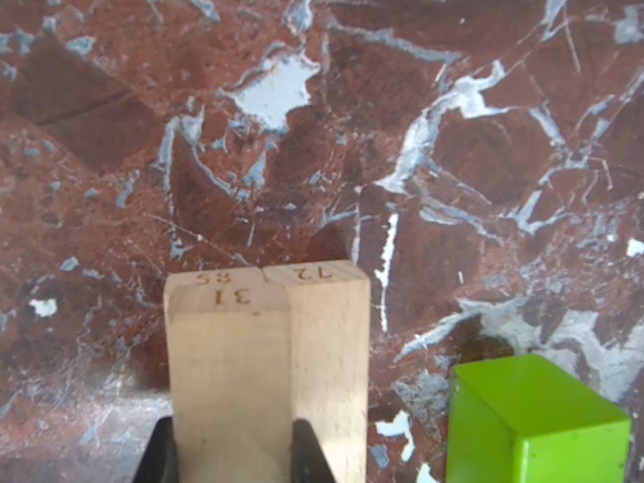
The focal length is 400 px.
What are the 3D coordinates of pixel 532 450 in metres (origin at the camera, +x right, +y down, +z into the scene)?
(0.048, 0.046, 0.110)

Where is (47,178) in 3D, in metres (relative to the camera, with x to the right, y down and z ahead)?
(-0.066, -0.014, 0.086)

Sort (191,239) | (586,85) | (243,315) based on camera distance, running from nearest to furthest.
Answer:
(243,315) → (191,239) → (586,85)

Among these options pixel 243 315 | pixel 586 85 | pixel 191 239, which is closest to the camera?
pixel 243 315

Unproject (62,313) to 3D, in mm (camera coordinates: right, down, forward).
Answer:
(-67, 18, 95)

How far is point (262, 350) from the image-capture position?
80mm

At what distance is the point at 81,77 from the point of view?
83mm

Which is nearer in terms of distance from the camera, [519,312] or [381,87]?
[381,87]

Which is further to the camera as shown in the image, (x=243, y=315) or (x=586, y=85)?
(x=586, y=85)

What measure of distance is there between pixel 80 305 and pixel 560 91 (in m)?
0.139

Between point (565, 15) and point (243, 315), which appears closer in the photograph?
point (243, 315)

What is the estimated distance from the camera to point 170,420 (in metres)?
0.086

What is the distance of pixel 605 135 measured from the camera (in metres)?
0.129

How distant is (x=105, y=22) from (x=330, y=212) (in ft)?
0.230

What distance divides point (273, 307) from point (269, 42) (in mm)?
59

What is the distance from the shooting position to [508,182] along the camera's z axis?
0.406 ft

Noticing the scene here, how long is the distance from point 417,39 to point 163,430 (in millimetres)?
106

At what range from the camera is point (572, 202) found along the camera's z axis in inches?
5.18

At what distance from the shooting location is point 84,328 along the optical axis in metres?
0.098

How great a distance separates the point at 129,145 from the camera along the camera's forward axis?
0.090 meters

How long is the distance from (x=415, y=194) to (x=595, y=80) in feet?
0.188

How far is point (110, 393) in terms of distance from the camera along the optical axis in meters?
0.104

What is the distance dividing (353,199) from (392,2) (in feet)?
0.153
